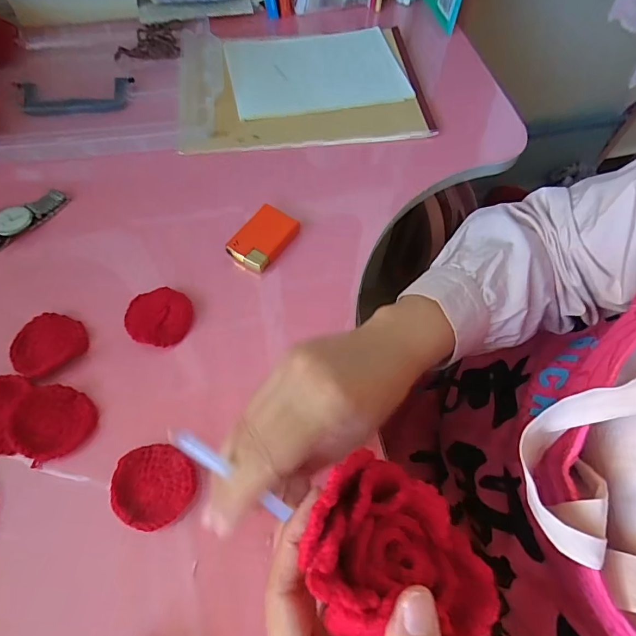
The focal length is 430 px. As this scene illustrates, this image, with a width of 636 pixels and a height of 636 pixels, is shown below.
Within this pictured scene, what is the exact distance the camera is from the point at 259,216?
366 mm

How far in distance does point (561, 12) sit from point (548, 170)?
1.479 feet

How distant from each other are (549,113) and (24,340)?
1.236m

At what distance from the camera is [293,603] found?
0.613 ft

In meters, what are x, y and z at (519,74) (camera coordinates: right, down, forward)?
(0.457, -0.552, 0.957)

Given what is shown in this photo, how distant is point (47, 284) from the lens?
772 mm

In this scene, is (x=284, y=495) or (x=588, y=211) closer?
(x=284, y=495)

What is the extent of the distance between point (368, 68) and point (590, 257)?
1.111ft

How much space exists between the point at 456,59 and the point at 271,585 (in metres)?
0.643

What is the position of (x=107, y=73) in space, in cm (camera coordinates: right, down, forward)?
(-22.7, -26.4, 46.2)

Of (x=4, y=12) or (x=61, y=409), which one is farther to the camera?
(x=4, y=12)

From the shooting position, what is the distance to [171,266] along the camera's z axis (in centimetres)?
86.6

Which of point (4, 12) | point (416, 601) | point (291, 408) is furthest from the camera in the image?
point (4, 12)

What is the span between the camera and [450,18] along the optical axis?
0.512 meters

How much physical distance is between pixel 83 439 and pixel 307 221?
0.599 meters

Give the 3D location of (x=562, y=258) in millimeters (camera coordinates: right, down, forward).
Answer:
(176, -43, 308)

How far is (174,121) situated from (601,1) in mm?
982

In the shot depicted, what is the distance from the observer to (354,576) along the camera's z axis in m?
0.170

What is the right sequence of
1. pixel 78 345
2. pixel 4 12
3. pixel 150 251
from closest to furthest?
pixel 78 345 < pixel 4 12 < pixel 150 251

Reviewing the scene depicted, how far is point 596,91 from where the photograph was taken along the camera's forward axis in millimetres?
1059

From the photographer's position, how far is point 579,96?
1.063m

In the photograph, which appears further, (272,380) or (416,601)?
(272,380)

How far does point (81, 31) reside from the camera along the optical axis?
0.495 metres
